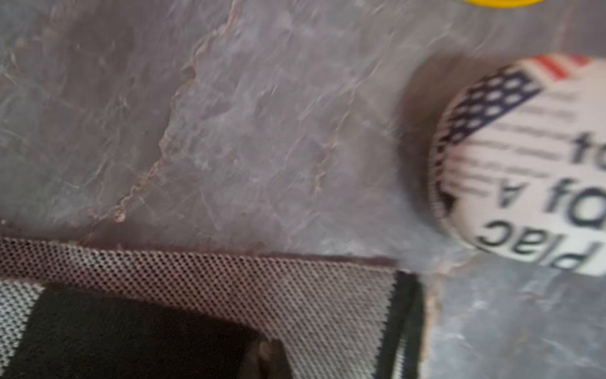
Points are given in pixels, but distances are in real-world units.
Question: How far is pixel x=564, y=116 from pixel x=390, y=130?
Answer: About 1.9 inches, straight-line.

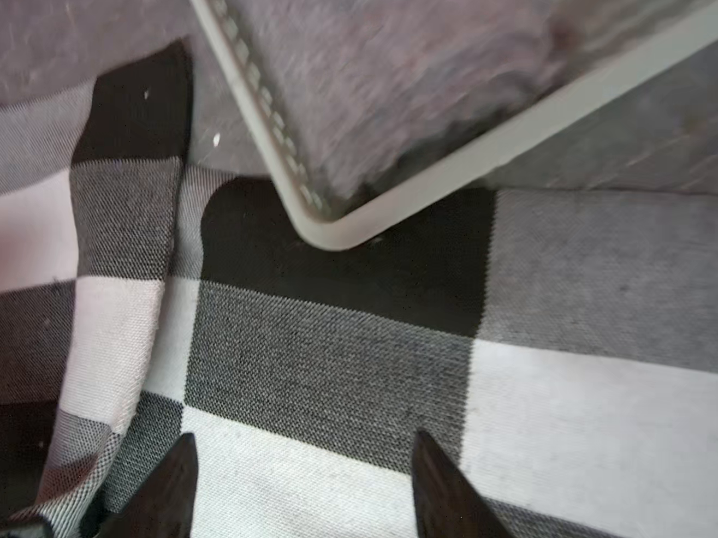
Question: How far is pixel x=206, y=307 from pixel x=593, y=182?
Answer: About 9.1 inches, straight-line.

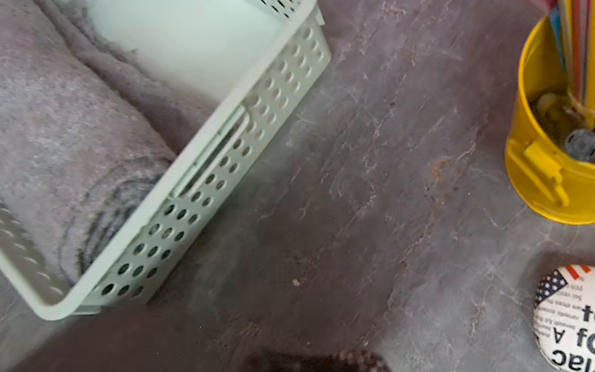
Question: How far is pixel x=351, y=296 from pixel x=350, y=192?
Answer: About 2.9 inches, straight-line.

